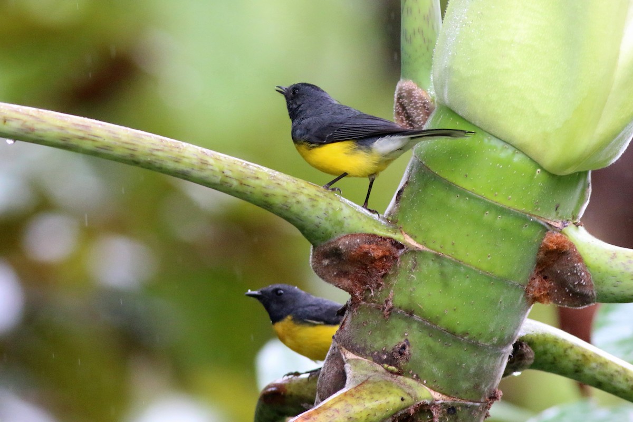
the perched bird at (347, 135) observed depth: 68 cm
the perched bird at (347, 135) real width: 6 cm
